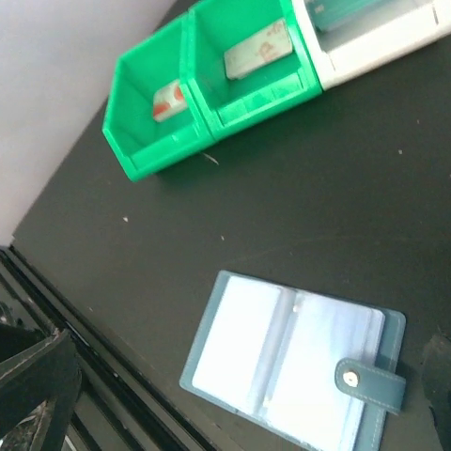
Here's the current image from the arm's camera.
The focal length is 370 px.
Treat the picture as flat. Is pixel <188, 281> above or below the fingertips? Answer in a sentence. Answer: In the picture, pixel <188, 281> is above the fingertips.
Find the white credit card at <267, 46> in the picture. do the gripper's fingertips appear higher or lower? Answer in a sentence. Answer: In the picture, the gripper's fingertips appear lower than the white credit card at <267, 46>.
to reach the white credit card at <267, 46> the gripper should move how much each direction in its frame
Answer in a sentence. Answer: Relative to the gripper's fingertips, the white credit card at <267, 46> is positioned 2.3 cm to the right, 7.4 cm up and 42.8 cm forward.
